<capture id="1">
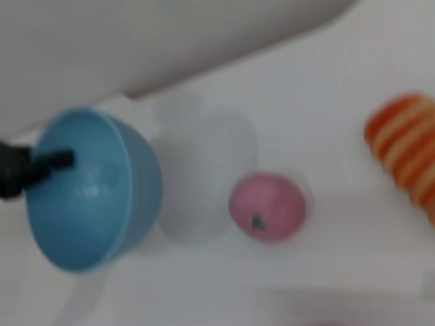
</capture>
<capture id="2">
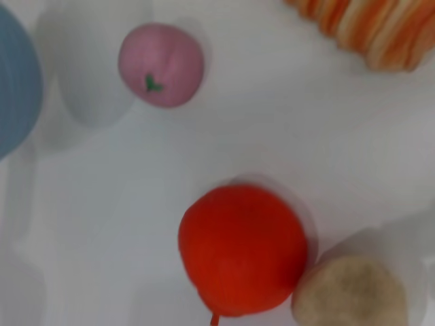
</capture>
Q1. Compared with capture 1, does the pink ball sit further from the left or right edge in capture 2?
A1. Right

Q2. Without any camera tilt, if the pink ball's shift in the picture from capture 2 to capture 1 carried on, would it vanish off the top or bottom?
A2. Bottom

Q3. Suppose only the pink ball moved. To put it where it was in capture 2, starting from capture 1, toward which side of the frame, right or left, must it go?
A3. Left

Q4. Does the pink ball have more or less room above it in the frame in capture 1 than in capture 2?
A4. More

